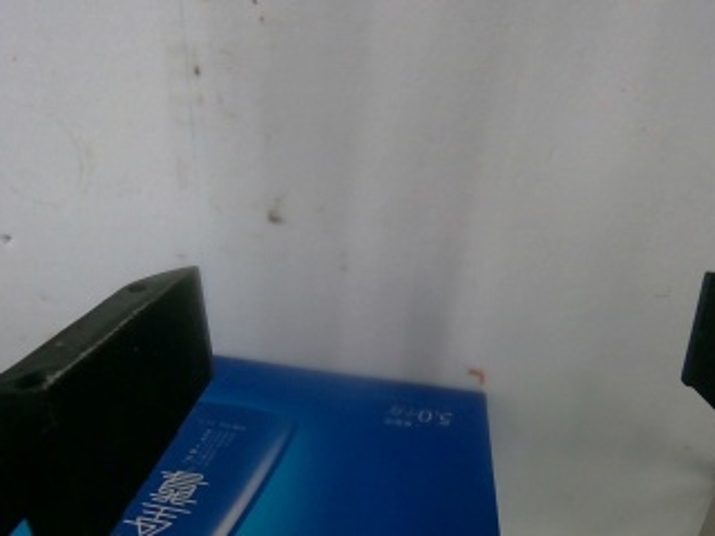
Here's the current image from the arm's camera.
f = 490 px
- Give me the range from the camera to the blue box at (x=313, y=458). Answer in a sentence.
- Along the camera's viewing axis, the blue box at (x=313, y=458) is 21.0 cm out.
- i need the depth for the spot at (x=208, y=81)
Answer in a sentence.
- The z-distance from the camera to the spot at (x=208, y=81) is 23.1 cm.
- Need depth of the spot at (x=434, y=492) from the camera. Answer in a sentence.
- The range from the camera to the spot at (x=434, y=492) is 19.5 cm.
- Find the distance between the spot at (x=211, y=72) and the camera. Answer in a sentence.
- The distance from the camera to the spot at (x=211, y=72) comes out to 23.0 cm.
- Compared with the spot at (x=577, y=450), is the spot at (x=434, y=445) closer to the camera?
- Yes.
